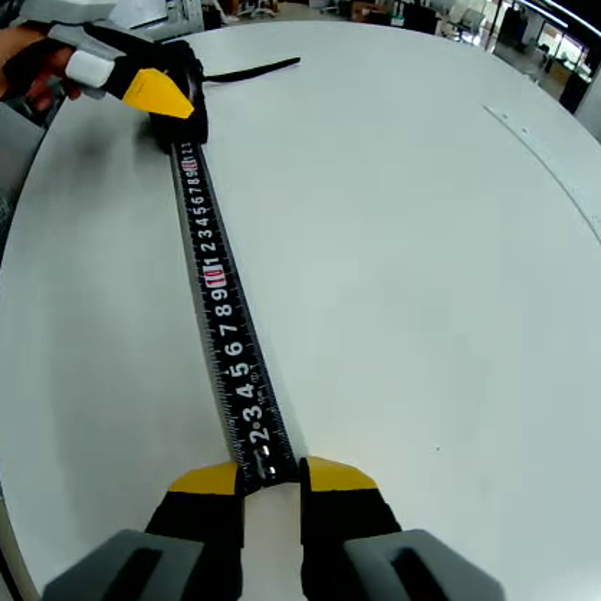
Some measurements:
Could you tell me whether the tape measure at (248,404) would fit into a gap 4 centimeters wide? Yep
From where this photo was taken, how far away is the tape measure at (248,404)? 12.3 centimeters
